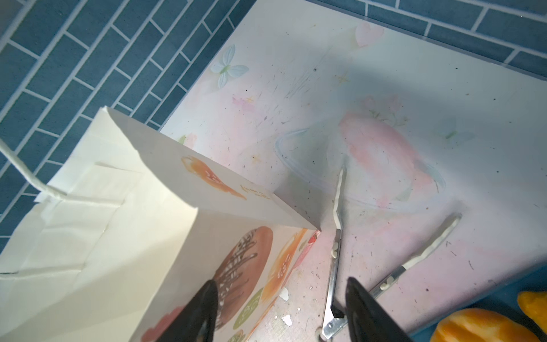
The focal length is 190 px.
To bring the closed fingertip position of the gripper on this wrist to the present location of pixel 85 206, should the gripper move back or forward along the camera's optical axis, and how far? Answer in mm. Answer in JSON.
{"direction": "forward", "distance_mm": 20}

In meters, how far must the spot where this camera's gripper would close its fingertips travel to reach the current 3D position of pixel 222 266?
0.034

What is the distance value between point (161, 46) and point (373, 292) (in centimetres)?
63.5

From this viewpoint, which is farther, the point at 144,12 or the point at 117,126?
the point at 144,12

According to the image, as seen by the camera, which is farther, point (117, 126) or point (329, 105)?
point (329, 105)

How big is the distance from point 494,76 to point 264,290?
0.422 meters

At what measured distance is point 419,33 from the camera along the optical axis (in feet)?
1.149

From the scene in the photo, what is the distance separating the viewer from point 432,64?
12.34 inches

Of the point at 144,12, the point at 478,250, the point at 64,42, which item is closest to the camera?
the point at 478,250

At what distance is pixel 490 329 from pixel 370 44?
0.420m

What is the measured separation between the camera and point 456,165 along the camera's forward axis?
272 mm

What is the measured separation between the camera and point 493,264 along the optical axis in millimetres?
236

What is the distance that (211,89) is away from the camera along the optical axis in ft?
1.580

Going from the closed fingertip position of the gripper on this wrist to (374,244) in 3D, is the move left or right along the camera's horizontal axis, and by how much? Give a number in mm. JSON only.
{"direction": "right", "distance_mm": 142}

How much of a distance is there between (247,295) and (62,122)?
0.552m

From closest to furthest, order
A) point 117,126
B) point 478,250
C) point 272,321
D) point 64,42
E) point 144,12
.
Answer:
1. point 117,126
2. point 478,250
3. point 272,321
4. point 64,42
5. point 144,12

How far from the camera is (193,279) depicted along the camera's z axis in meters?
0.092

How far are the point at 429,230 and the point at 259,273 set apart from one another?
0.806ft

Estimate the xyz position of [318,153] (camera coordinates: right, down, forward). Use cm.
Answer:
(7.3, -4.2, 34.5)

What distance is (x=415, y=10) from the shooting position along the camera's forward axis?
327mm

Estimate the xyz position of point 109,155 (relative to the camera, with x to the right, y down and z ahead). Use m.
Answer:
(-0.098, -0.013, 0.111)

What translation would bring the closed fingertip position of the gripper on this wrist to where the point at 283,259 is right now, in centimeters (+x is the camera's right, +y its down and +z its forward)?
(0.6, 3.0, 11.3)

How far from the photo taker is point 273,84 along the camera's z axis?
0.417 meters

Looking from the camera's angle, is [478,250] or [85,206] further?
[478,250]

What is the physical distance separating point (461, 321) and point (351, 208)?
16.6 centimetres

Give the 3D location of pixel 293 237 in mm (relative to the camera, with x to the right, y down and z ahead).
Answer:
(15, 56, 200)

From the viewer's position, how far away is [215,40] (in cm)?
54.1
